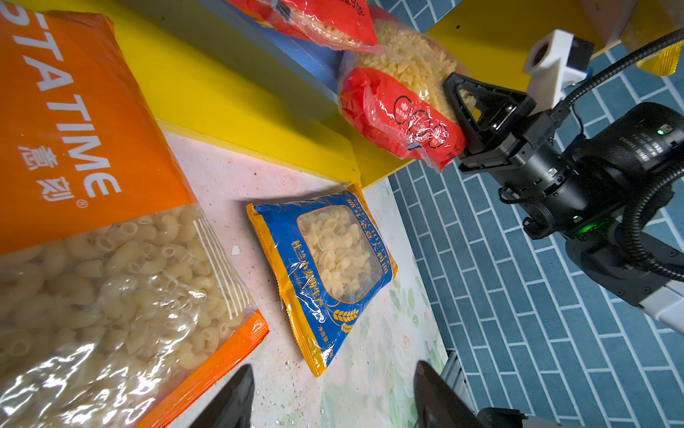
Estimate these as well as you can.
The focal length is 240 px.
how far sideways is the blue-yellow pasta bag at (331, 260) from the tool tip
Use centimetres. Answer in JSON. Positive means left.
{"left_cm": -0.1}
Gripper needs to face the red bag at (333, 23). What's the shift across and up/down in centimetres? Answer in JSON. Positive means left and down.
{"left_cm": -0.3, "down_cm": -14.1}
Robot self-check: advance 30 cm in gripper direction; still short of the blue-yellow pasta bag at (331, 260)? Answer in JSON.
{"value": false}
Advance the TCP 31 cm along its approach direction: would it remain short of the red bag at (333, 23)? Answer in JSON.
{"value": false}
